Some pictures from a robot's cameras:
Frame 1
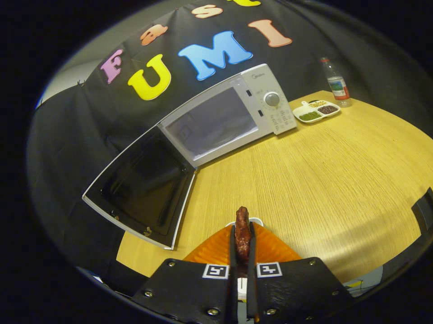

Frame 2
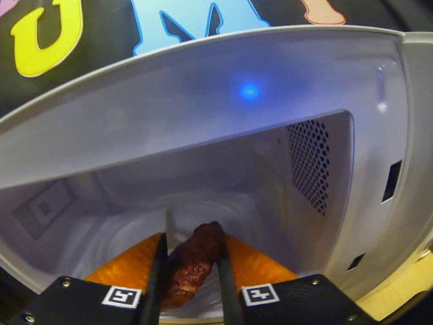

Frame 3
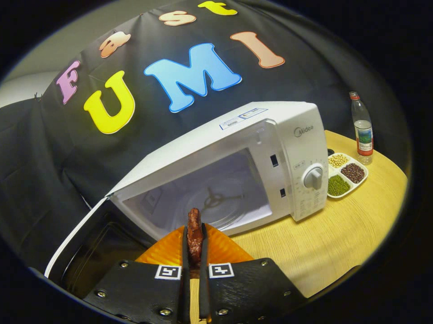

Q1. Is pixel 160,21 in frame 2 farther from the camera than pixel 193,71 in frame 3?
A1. nope

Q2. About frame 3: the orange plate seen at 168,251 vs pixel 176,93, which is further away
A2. pixel 176,93

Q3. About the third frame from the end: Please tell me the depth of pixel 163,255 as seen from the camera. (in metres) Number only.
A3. 0.300

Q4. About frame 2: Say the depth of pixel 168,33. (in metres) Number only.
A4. 0.374

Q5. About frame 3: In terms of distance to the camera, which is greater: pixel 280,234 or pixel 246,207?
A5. pixel 246,207

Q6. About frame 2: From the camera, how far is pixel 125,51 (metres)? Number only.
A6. 0.377

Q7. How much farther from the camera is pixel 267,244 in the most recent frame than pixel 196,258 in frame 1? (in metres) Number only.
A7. 0.151

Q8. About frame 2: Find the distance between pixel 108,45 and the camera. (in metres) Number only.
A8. 0.366

